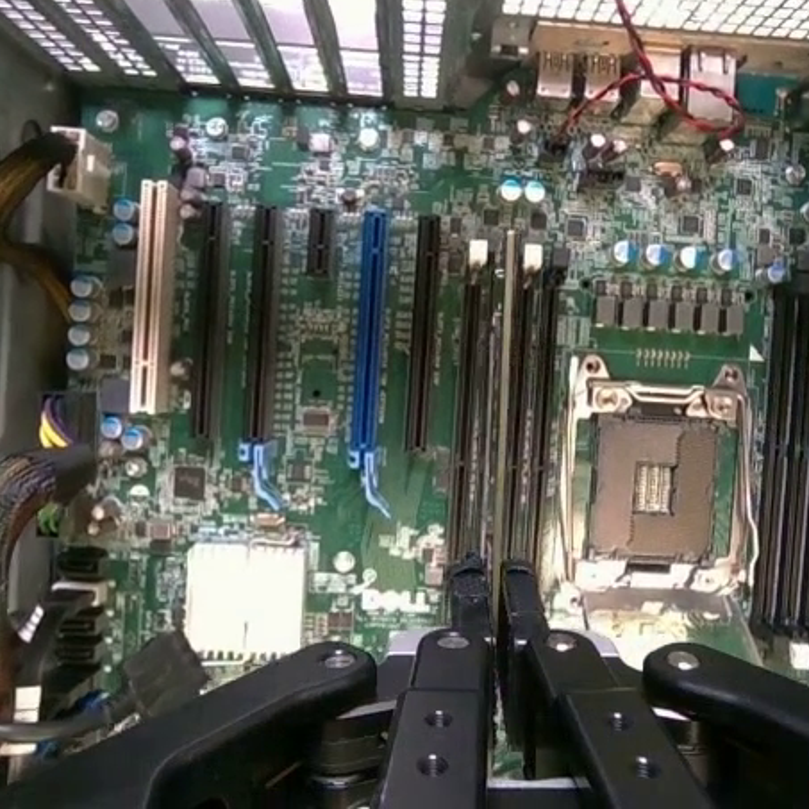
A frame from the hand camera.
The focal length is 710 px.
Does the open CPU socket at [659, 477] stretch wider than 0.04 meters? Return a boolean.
True
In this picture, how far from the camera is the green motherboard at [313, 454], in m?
0.275 meters, roughly.
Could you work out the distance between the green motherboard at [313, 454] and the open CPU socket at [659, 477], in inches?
approx 5.4 inches
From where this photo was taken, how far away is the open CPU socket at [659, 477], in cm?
Its depth is about 28.0 centimeters.
